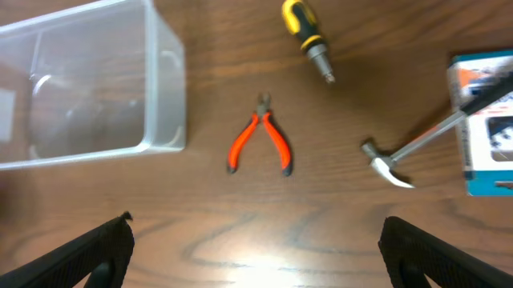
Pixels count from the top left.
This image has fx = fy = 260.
1. Laying a cloth over one half of the frame, left or right, which half leaves the hammer at (x=383, y=162) covered?
Options: right | left
right
2. If the robot shifts sideways to the camera's right, does it go toward or away from the hammer at (x=383, y=162)?
Options: away from | toward
toward
